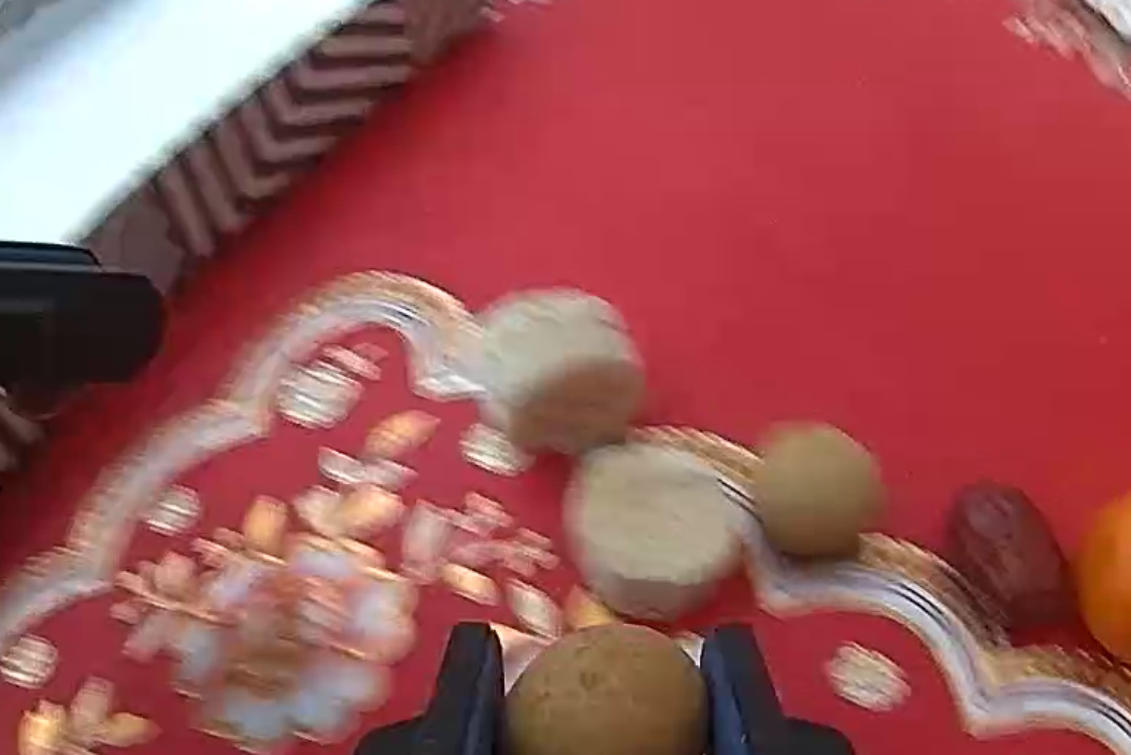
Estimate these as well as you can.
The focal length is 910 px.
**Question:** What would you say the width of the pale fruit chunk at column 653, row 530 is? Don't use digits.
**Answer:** three centimetres

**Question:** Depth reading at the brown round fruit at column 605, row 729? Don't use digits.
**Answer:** ten centimetres

